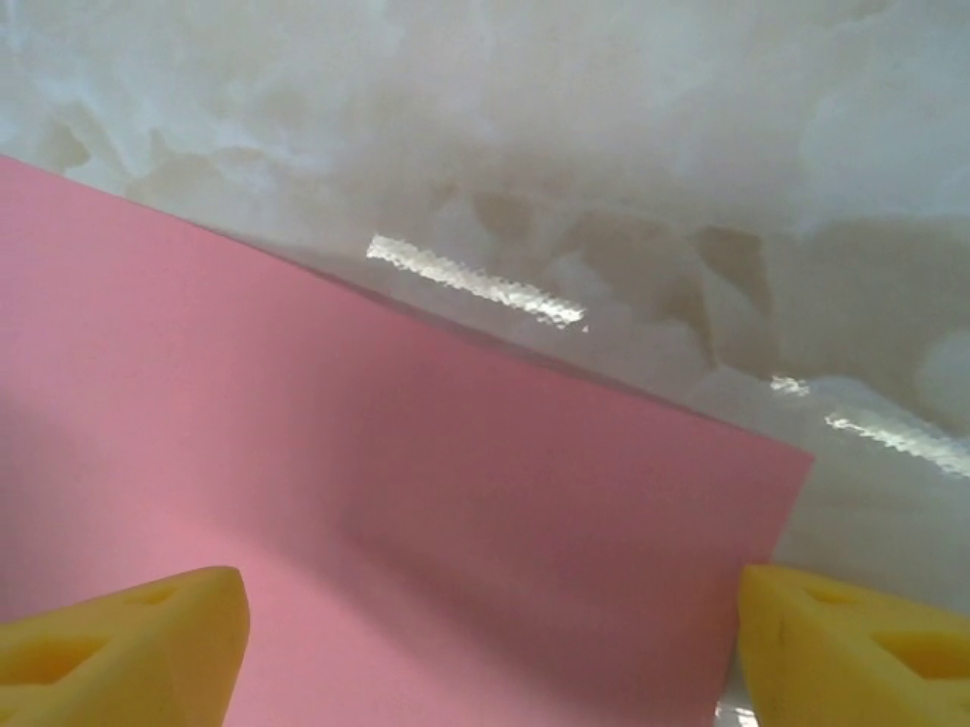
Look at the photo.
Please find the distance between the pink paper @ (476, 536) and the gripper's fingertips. roughly 0.5 in
